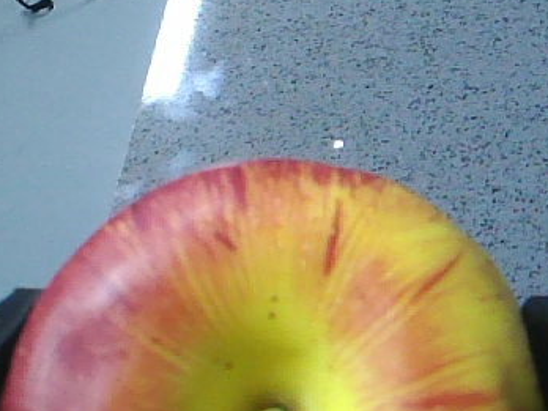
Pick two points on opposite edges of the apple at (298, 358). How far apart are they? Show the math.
Physical span ≈ 6.2 cm
Opposite edges: (14, 358), (529, 358)
Span in the image = 529 − 14 = 515 px
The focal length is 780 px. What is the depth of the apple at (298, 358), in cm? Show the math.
Distance = focal length × physical span / span in the image = 780 × 6.2 / 515 = 9.4 cm
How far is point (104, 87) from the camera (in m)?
1.641
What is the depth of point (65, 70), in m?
1.685
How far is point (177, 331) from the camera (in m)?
0.092
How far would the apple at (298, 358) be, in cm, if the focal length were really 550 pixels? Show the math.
Distance = focal length × physical span / span in the image = 550 × 6.2 / 515 = 6.6 cm
